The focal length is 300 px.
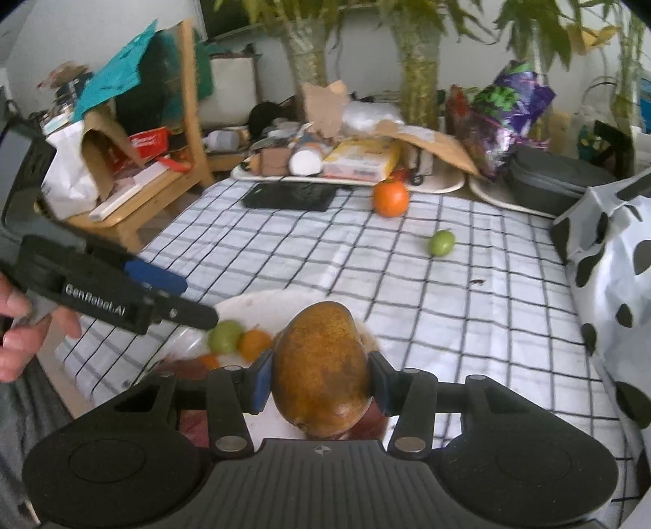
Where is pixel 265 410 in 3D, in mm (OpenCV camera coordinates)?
(-44, 100, 223)

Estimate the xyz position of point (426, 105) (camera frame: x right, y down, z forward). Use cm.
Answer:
(19.2, -32.9, 47.0)

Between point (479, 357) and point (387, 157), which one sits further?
point (387, 157)

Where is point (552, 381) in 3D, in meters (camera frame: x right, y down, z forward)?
(0.203, 0.086, 0.201)

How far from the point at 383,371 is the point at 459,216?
1.141 ft

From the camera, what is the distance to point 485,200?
402mm

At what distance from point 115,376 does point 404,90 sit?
638mm

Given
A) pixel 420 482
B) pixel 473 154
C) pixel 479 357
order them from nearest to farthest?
1. pixel 420 482
2. pixel 479 357
3. pixel 473 154

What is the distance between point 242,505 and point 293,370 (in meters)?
0.071

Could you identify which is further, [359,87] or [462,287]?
[359,87]

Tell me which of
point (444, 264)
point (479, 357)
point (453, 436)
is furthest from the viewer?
point (444, 264)

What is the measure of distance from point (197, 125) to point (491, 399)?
1017 millimetres

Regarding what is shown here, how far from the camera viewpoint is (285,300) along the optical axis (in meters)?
0.277

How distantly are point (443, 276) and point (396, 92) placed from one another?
84.0cm

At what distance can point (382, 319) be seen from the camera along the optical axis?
283 millimetres

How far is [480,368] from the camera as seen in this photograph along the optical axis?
0.745 ft

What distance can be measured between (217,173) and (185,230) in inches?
24.91

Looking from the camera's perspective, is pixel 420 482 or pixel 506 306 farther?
pixel 506 306

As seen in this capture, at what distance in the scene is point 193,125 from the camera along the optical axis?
80.9 cm

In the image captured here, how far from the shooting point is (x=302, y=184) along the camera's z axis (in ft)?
1.580

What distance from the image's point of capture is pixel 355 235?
38.2 cm

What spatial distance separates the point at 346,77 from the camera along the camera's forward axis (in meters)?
0.936

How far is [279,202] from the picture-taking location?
0.457m
